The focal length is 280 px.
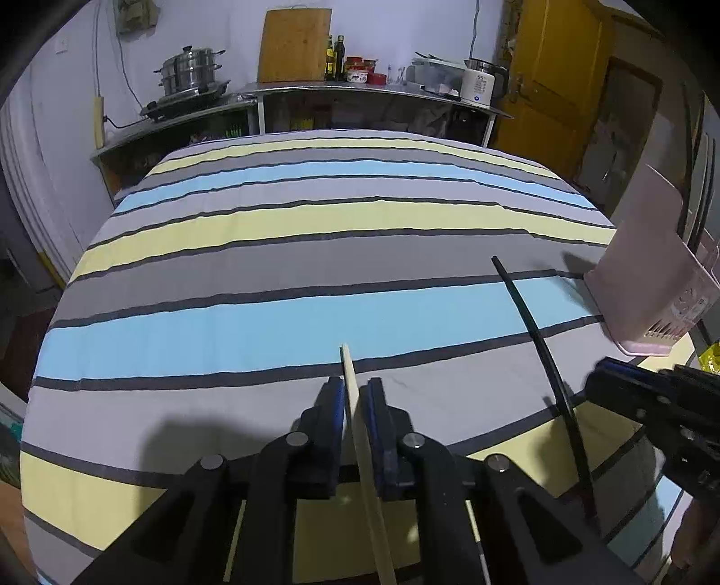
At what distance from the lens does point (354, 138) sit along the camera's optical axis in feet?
1.154

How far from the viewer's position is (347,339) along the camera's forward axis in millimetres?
144

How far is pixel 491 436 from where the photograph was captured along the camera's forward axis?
115 mm

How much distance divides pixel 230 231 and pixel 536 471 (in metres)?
0.254

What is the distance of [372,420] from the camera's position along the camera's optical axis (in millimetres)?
91

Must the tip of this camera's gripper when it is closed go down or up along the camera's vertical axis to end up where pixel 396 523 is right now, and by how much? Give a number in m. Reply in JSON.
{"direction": "down", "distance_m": 0.053}

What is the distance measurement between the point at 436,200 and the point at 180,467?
28.2cm

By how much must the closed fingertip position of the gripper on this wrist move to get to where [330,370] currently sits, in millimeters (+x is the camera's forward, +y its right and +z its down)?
(2, -12, -7)

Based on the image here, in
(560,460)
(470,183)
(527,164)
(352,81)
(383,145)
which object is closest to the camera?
(560,460)

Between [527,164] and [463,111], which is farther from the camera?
[463,111]

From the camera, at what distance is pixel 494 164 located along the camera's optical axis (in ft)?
1.189

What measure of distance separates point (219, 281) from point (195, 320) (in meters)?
0.031

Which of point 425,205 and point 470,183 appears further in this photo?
point 470,183

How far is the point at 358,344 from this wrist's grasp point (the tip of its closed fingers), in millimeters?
22

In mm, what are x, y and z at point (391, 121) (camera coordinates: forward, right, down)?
(1188, 184, -1009)

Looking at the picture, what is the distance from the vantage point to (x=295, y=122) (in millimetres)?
1072

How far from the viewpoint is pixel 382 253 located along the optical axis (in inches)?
7.38

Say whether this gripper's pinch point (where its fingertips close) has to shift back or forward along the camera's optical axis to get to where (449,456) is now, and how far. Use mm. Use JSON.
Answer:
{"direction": "back", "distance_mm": 62}

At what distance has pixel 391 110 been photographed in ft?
3.710

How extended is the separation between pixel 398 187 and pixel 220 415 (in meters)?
0.246

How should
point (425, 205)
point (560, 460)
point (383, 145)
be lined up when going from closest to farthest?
point (560, 460)
point (425, 205)
point (383, 145)

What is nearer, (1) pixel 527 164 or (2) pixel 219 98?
(1) pixel 527 164

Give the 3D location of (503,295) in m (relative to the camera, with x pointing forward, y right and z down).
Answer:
(0.173, 0.102, -0.012)

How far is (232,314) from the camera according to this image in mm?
147

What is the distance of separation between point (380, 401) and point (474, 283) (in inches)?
4.69

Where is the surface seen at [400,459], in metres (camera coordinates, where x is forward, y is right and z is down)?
(0.073, 0.013, 0.043)

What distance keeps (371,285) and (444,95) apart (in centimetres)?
123.8
